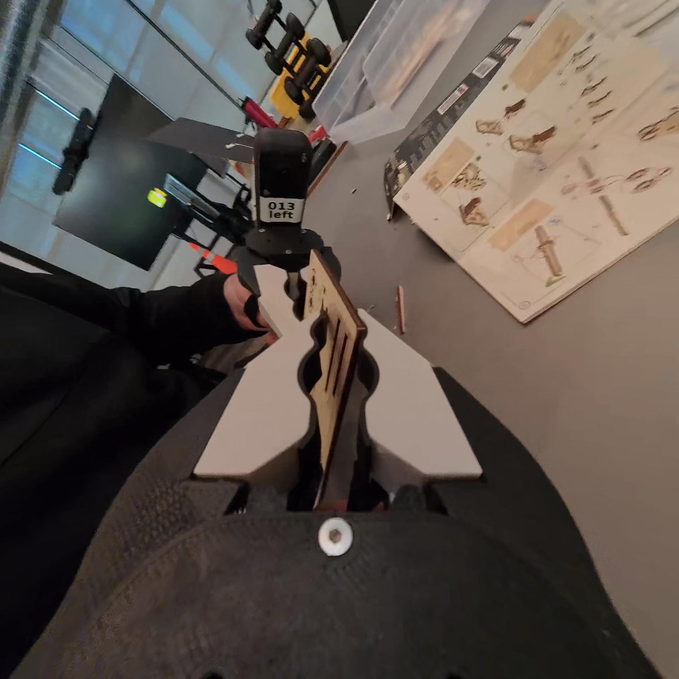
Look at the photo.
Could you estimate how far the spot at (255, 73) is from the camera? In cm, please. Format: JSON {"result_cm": 388.5}
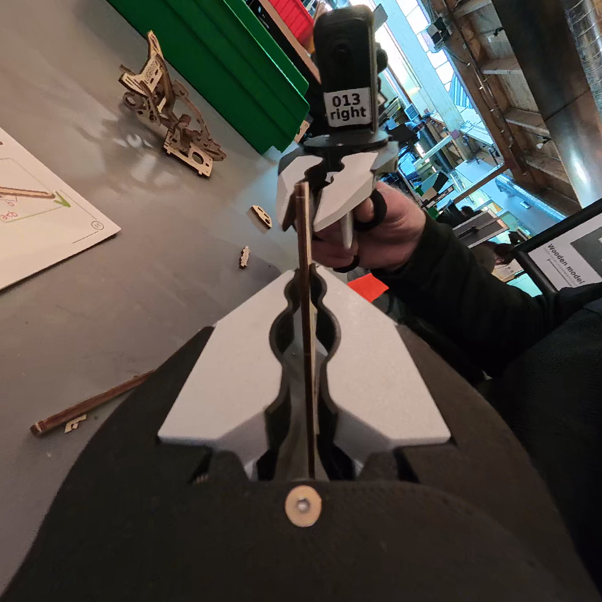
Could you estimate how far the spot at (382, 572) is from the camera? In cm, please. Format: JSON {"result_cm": 4.2}
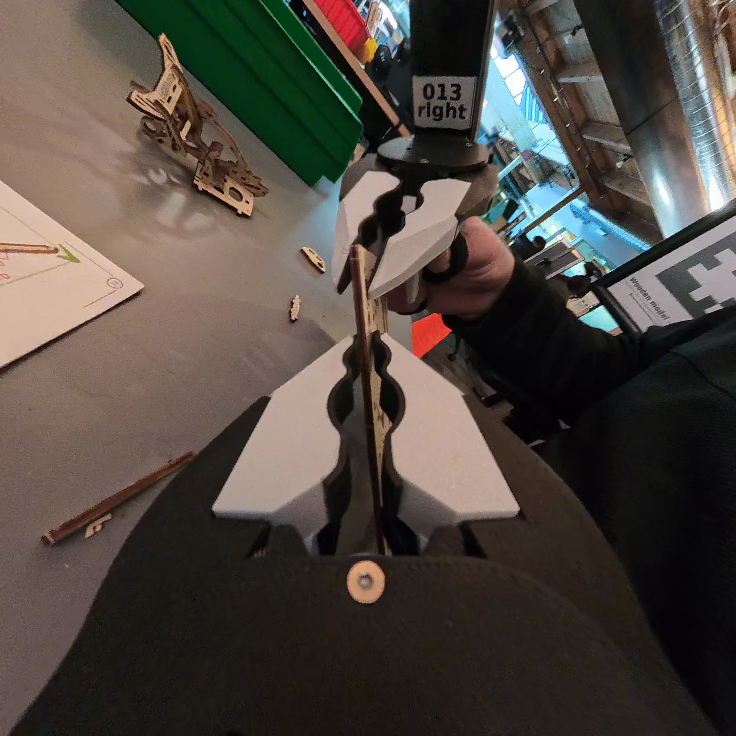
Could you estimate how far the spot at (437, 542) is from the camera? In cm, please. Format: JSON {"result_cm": 5.8}
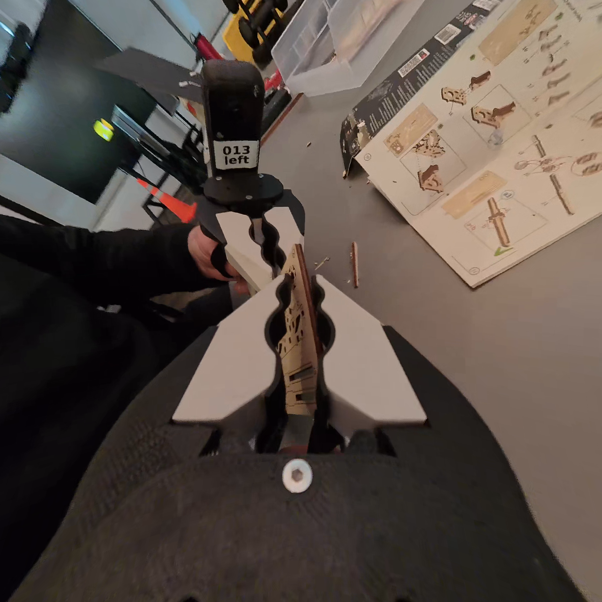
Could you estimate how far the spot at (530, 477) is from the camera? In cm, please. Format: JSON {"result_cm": 12.7}
